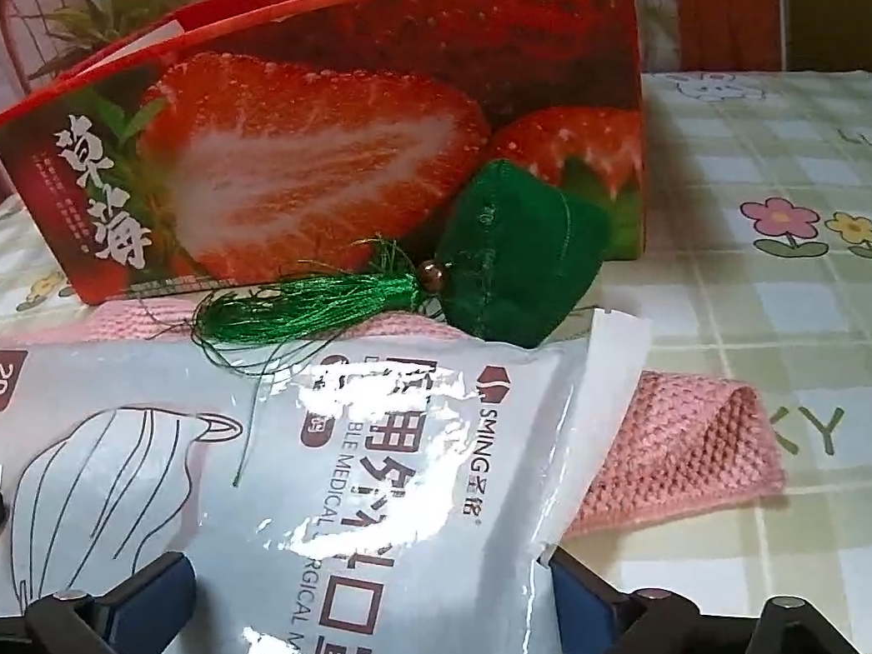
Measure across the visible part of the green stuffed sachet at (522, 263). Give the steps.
Physical size ≈ 5.2 cm
Endpoints: (446, 226), (584, 294)
Size in pixels = √((584 − 446)² + (294 − 226)²) = 154 px
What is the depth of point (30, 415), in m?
0.22
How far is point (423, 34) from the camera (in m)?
0.19
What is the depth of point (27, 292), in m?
0.39
